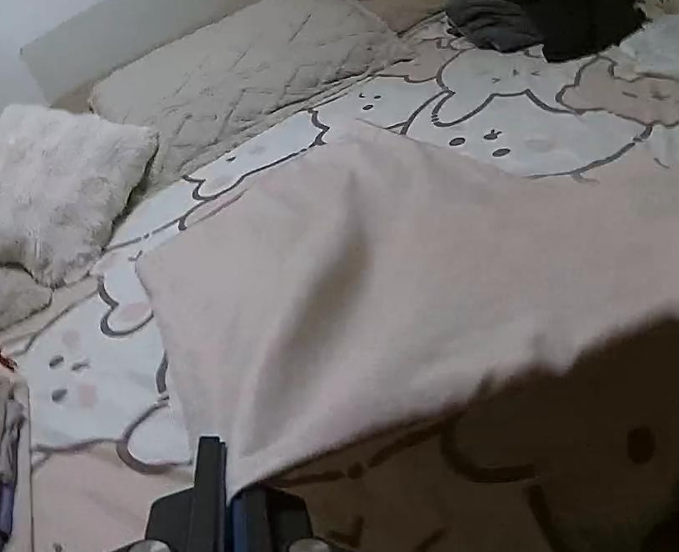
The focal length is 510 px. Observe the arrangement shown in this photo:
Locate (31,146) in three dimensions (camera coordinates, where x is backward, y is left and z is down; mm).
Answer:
(-810, 559, -258)

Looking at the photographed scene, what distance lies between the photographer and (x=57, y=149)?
0.83 meters

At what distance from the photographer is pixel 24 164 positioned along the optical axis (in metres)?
0.79

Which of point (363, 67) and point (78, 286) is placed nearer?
point (78, 286)

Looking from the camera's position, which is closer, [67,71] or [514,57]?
[514,57]

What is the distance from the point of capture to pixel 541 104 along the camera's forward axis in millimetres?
698

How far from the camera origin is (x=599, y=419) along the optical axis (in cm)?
31.8

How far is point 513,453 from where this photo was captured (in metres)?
0.32

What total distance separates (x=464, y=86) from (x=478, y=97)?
0.234 feet

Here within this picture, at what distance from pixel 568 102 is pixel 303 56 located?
0.59 m

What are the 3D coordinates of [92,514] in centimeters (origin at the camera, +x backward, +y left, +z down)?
(-36.8, 20.6, 20.6)

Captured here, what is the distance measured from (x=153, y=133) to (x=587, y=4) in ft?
3.00

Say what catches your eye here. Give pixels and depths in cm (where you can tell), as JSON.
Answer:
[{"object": "pale pink cloth", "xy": [403, 284]}, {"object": "bed", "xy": [520, 126], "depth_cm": 67.2}]

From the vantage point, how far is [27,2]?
1.06 meters

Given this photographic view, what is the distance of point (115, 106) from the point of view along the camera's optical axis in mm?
1015

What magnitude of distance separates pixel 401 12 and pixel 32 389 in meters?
1.18

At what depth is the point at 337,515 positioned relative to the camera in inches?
12.78

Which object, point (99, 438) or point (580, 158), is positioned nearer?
point (99, 438)
